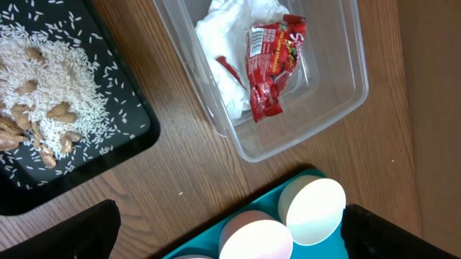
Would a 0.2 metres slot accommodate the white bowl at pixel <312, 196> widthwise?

Yes.

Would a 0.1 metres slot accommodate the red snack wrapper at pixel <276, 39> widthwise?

Yes.

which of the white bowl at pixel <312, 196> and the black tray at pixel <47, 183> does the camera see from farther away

The white bowl.

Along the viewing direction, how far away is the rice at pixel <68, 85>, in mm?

About 255 millimetres.

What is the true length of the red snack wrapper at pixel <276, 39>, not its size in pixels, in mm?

About 116 millimetres.

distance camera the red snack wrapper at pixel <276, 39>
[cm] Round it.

About 27 centimetres.

